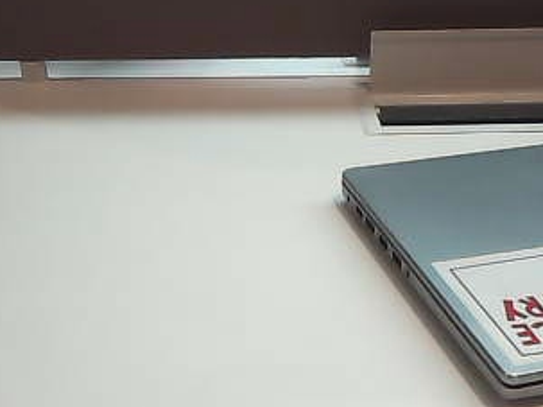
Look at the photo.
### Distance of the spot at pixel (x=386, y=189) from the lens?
Looks like 20.5 in.

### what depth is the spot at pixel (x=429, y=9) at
Estimated at 30.8 in.

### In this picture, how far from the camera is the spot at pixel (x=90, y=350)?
Depth: 16.0 in.

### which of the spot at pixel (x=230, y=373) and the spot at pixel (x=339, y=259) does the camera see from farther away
I think the spot at pixel (x=339, y=259).

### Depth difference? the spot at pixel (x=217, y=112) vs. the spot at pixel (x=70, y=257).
Approximately 9.9 in.

